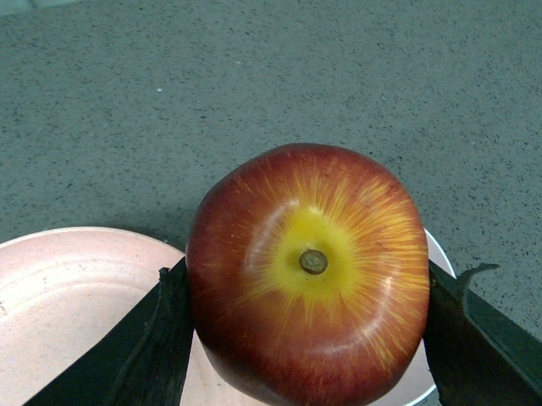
the spot at pixel column 518, row 283 depth from viewpoint (centimeters): 23.9
sensor-to-spot at pixel column 328, row 324 distance (centimeters): 7.7
additional distance the spot at pixel column 527, row 233 beyond the spot at pixel column 275, row 282 (centimeters): 17.4
the spot at pixel column 322, row 299 camera range (centimeters): 7.9
the spot at pixel column 345, row 139 z-depth (centimeters): 27.8
